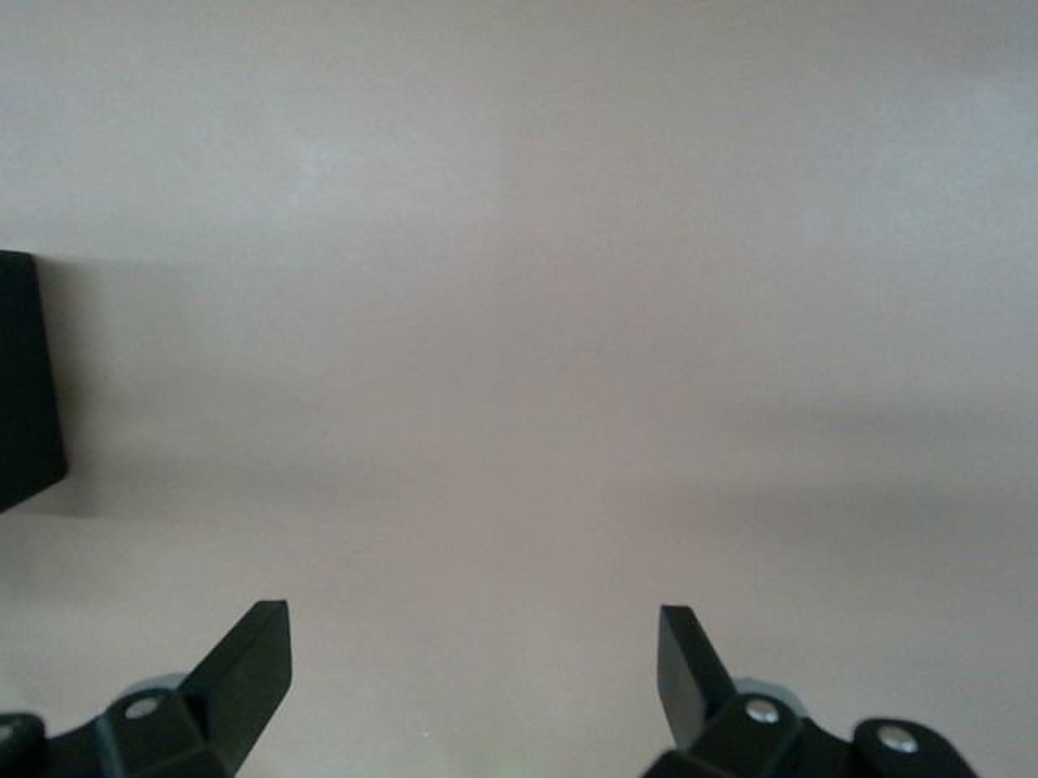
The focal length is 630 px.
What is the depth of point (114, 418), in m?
0.602
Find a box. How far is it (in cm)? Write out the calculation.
Pixel: (25, 381)
Opposite edges: (34, 261), (34, 495)
Size in pixels = 495 − 261 = 234 px
True size ≈ 21.7 cm
Depth = focal length × true size / size in pixels = 630 × 21.7 / 234 = 58.4 cm
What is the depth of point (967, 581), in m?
0.541
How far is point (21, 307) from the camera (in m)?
0.562
